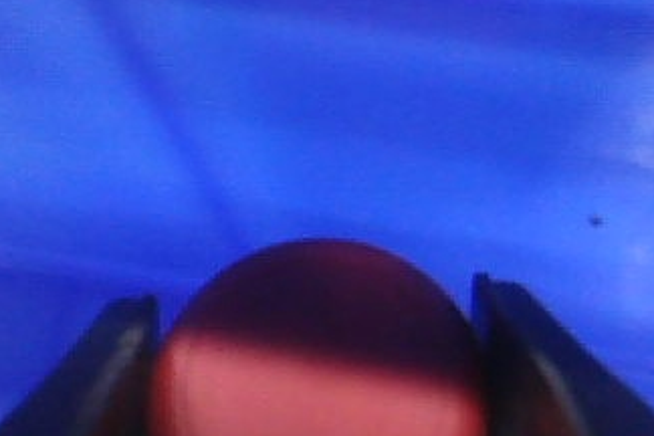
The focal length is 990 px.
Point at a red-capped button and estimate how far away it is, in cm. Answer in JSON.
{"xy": [317, 414], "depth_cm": 10.5}
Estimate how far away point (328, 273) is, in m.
0.11
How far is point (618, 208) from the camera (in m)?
0.11
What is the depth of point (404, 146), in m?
0.11
